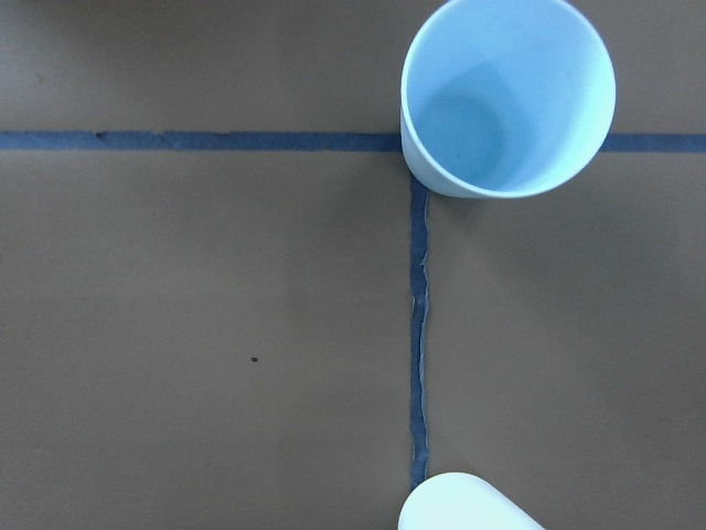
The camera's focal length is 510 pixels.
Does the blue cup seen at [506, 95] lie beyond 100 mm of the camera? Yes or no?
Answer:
yes
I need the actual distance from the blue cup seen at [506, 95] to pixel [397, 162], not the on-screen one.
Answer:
61 mm
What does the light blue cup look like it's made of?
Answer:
Smooth plastic
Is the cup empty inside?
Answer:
Yes, the cup looks empty.
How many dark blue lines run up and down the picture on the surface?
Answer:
There is one dark blue line running up and down.
